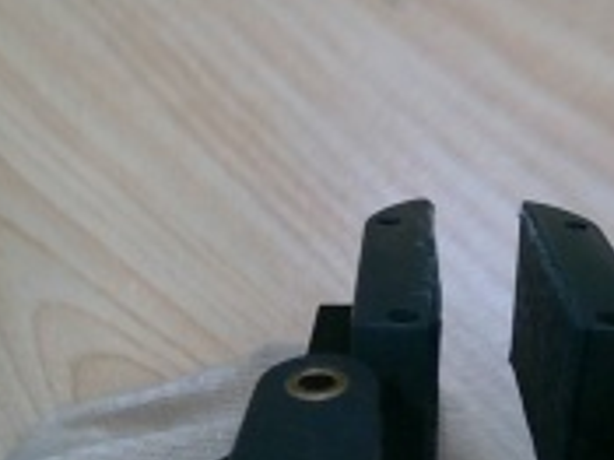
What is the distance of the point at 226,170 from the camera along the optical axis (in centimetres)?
16.6

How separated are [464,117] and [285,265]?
52mm

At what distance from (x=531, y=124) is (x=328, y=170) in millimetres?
45

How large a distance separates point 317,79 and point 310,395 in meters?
0.118

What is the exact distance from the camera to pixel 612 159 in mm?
154

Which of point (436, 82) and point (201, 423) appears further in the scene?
point (436, 82)

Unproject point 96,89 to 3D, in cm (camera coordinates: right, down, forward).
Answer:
(-4.8, -3.2, 18.4)

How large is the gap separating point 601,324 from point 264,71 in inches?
4.87

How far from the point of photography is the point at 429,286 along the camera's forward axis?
0.270 feet

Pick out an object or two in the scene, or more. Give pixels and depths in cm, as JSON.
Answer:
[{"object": "sock", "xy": [107, 454], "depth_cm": 10.7}]

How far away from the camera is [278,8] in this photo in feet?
0.630

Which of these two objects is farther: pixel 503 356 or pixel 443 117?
pixel 443 117

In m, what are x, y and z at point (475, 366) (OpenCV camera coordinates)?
(0.030, 0.024, 0.133)

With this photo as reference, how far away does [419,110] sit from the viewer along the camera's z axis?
168 millimetres

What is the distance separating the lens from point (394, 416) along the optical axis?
7.7 centimetres

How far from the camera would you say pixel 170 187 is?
0.543 feet

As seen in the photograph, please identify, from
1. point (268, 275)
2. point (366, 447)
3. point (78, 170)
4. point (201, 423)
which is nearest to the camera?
point (366, 447)

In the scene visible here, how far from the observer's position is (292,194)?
160mm
